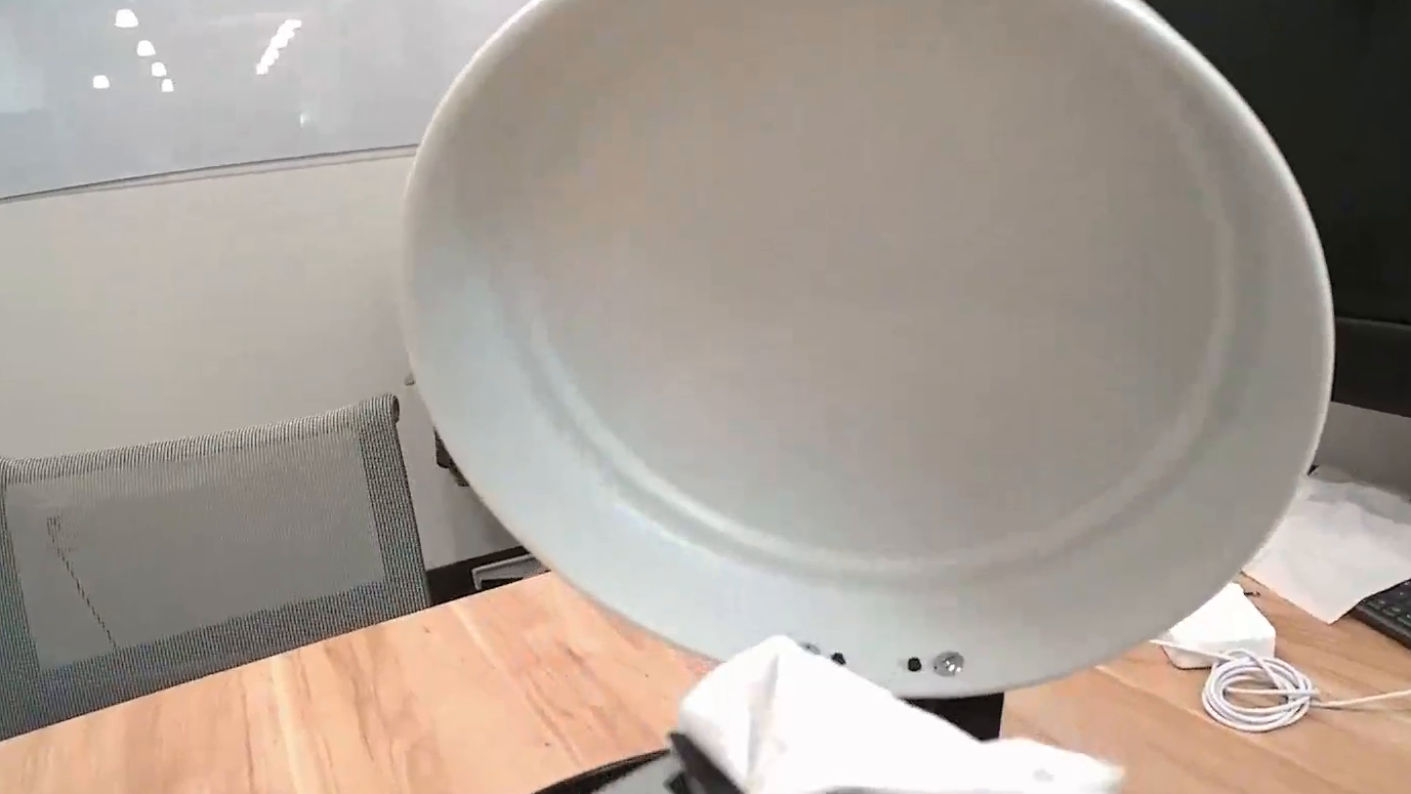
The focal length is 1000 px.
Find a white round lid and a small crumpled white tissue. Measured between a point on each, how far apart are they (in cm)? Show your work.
White round lid: at (867, 303), depth ~ 20.3 cm
Small crumpled white tissue: at (867, 747), depth ~ 12.2 cm
Gap in the image plane ~ 7.1 cm
Depth gap = 20.3 - 12.2 = 8.1 cm
Total distance = sqrt(gap in the image plane**2 + depth gap**2) = sqrt(7.1**2 + 8.1**2) = 10.8 cm
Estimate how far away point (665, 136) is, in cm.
17.5
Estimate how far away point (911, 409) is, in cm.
22.2
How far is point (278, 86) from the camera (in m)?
2.22
